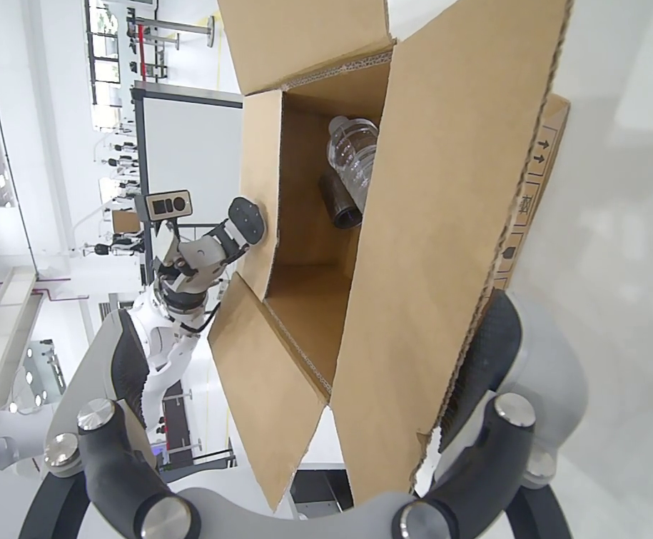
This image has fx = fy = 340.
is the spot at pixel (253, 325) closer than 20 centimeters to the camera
No.
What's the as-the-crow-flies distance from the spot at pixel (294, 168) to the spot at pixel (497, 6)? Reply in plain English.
The estimated distance from the spot at pixel (497, 6) to the spot at pixel (294, 168) is 37.8 centimeters.
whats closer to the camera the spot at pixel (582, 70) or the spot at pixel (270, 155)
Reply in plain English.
Of the spot at pixel (270, 155) and the spot at pixel (582, 70), the one nearer the lens is the spot at pixel (582, 70).
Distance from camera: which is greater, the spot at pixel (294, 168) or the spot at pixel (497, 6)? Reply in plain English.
Of the spot at pixel (294, 168) and the spot at pixel (497, 6), the camera is farther from the spot at pixel (294, 168).
